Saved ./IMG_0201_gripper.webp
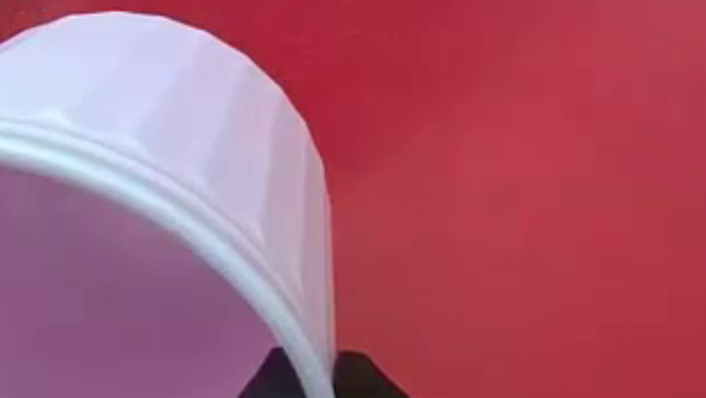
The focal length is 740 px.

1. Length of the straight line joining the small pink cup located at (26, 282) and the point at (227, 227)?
7.0 cm
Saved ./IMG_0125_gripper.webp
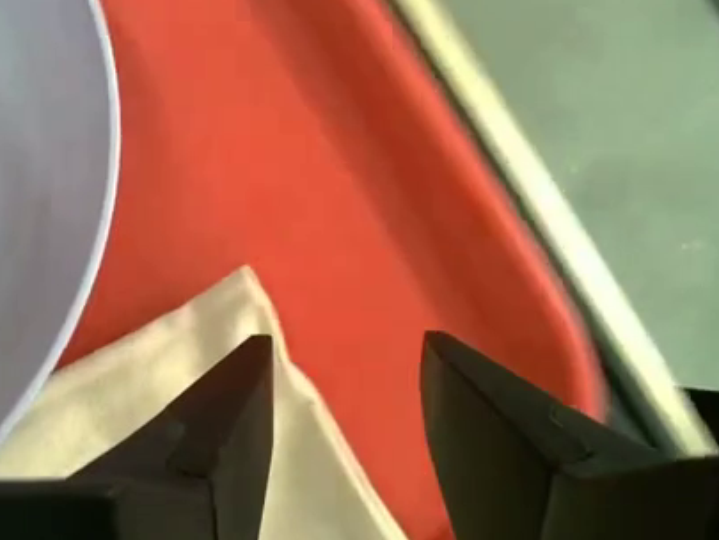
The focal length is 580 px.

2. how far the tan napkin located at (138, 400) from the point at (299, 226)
7.8 cm
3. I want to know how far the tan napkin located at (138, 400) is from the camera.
16.6 cm
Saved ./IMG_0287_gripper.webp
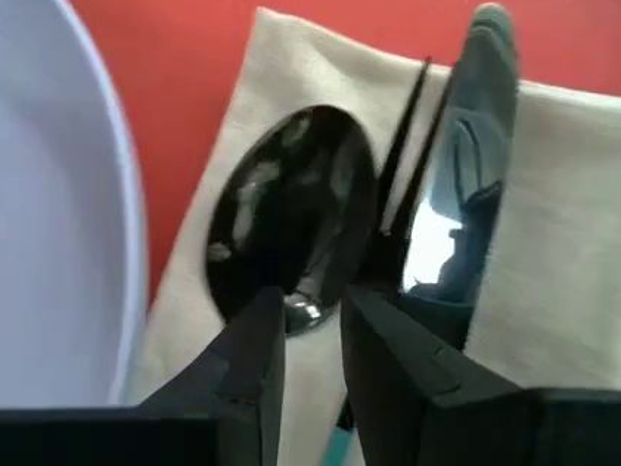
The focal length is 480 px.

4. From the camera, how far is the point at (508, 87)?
11.7 cm
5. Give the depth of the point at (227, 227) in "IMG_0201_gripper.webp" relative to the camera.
8.2 cm
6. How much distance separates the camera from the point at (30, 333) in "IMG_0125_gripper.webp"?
15.2 cm
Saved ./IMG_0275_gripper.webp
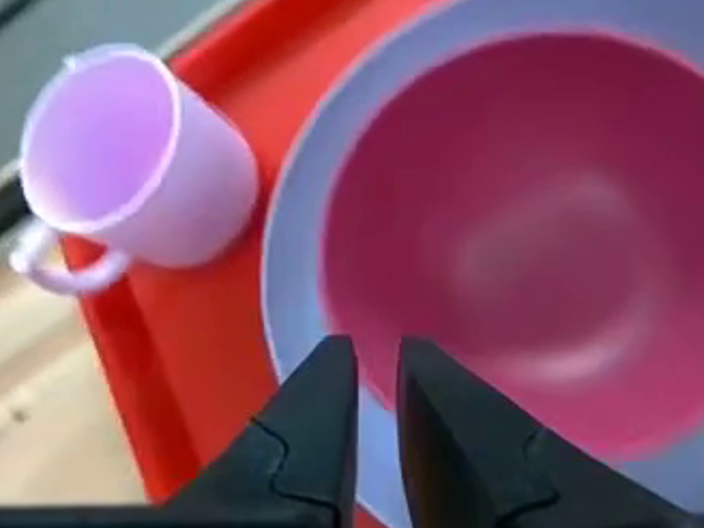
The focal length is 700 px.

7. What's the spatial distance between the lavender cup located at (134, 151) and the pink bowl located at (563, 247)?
21.9 cm
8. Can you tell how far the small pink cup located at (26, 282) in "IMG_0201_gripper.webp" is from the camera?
13.2 cm
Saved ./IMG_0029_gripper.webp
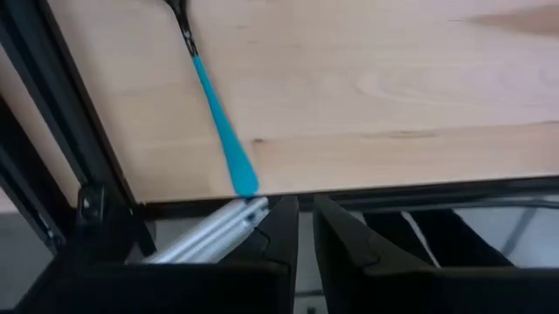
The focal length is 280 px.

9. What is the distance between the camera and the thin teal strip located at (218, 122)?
19.7 cm
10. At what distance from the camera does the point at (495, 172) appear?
22.9 cm
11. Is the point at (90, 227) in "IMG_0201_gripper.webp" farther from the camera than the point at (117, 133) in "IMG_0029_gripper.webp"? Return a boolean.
False
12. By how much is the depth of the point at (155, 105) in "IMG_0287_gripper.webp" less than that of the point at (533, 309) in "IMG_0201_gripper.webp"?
5.3 cm
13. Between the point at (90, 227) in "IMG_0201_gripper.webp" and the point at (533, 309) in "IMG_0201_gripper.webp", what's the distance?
12.5 cm
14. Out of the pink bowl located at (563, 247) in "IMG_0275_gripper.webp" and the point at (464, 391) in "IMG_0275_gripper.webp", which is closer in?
The point at (464, 391) in "IMG_0275_gripper.webp"
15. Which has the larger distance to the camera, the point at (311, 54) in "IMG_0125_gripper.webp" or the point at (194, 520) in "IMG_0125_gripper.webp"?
The point at (311, 54) in "IMG_0125_gripper.webp"
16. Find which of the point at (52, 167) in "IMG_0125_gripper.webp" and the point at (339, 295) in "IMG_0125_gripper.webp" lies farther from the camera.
The point at (339, 295) in "IMG_0125_gripper.webp"
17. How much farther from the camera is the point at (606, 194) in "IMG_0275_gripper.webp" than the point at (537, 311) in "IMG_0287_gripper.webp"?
15.6 cm
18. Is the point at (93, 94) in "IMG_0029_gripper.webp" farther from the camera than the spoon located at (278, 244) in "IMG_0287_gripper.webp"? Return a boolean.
True
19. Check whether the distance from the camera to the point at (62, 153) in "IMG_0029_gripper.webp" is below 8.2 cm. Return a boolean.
False
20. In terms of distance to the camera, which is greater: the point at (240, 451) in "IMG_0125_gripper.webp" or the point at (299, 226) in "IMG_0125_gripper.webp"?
The point at (299, 226) in "IMG_0125_gripper.webp"
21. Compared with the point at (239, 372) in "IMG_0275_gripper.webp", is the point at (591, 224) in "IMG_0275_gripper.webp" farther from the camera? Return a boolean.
False
